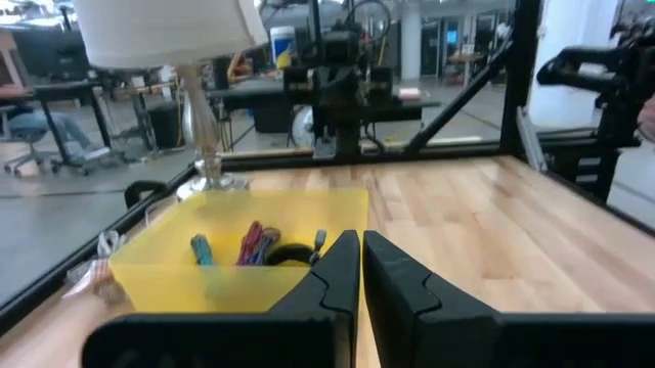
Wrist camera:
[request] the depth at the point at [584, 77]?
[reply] The camera depth at the point at [584, 77] is 0.736 meters.
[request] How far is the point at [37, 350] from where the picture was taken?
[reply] The z-distance from the camera to the point at [37, 350] is 0.332 meters.
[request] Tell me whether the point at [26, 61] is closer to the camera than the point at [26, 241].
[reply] no
